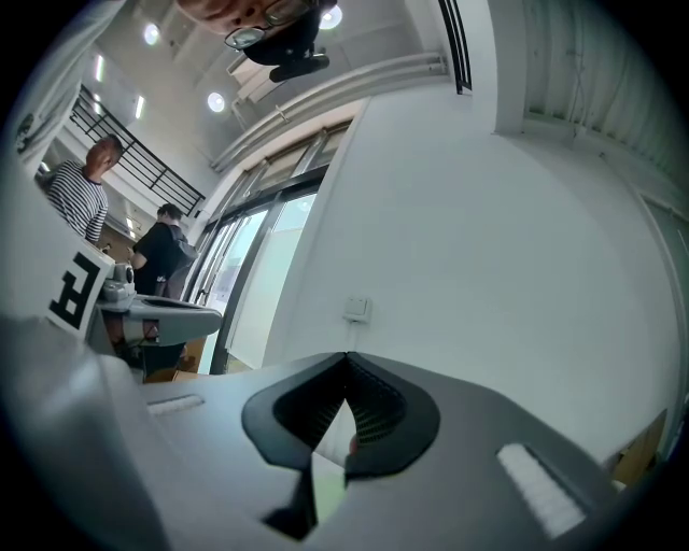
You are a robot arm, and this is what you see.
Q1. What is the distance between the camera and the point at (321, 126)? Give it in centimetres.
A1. 247cm.

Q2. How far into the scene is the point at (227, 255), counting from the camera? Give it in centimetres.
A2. 179cm.

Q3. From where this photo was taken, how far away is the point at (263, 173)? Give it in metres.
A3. 3.00m.

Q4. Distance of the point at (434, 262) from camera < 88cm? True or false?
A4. True.

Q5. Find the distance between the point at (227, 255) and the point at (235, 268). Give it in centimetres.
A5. 42cm.

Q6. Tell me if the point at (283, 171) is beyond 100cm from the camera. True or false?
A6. True.

